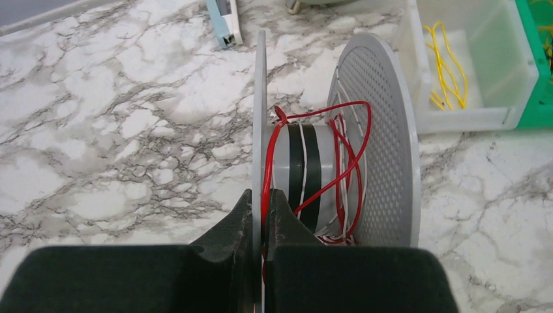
Along the camera's viewing axis, the spot at pixel column 400, row 70 is 131 mm out.
The distance between the camera and the spot at pixel column 182, row 173 comes out to 389 mm.
The z-distance from the camera to the spot at pixel column 170, row 123 is 412 mm.
The spot at pixel column 527, row 179 has a depth from the camera of 345 mm.
The distance from the spot at pixel column 400, row 70 to the spot at pixel column 170, row 123 is 354 mm.
In this image, the depth of the spot at pixel column 81, row 190 is roughly 395 mm.
In this image, the depth of the spot at pixel column 354, row 153 is roughly 163 mm.
